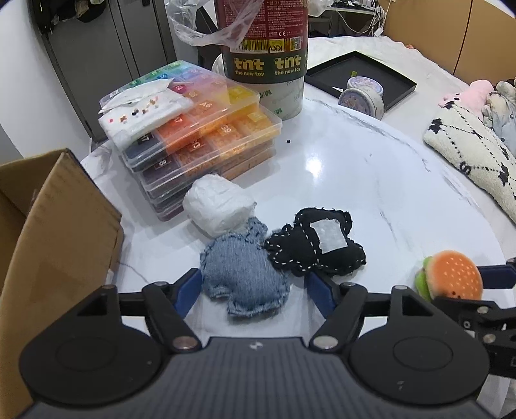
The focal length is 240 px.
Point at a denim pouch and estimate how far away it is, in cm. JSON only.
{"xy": [243, 272], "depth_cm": 15.0}
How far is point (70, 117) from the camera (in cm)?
107.8
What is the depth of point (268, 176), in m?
0.220
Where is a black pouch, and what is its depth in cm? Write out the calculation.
Location: (318, 247)
Edge pixels: (264, 241), (355, 242)
Apparent size = √((355 - 264)² + (242 - 241)²) = 91 px
Actual size ≈ 6.3 cm
Depth = focal length × actual size / apparent size = 240 × 6.3 / 91 = 16.6 cm
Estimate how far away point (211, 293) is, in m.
0.154
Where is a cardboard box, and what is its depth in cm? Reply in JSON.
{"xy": [61, 232], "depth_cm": 10.6}
